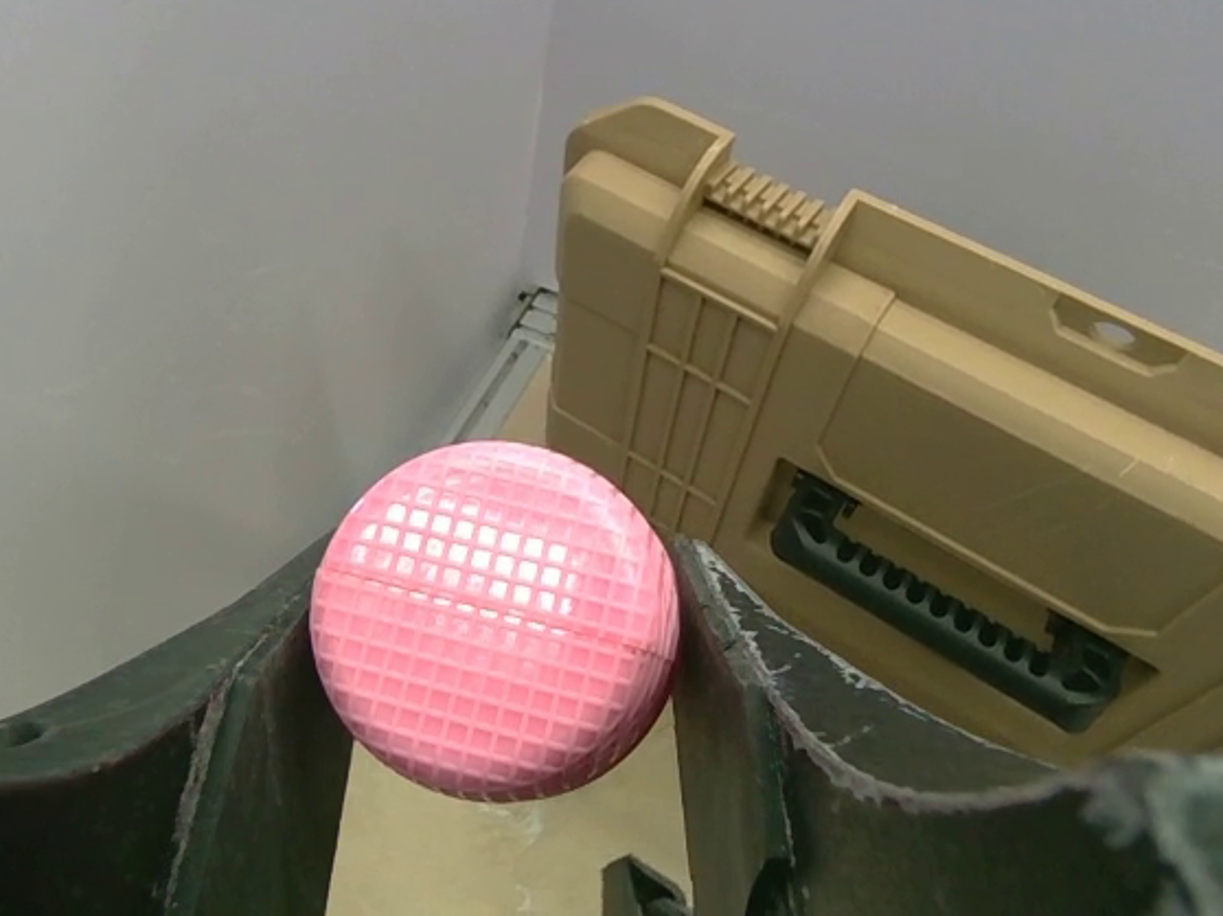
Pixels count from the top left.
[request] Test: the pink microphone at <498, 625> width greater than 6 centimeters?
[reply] nope
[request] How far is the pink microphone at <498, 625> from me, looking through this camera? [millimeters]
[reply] Estimated at 93 millimeters.
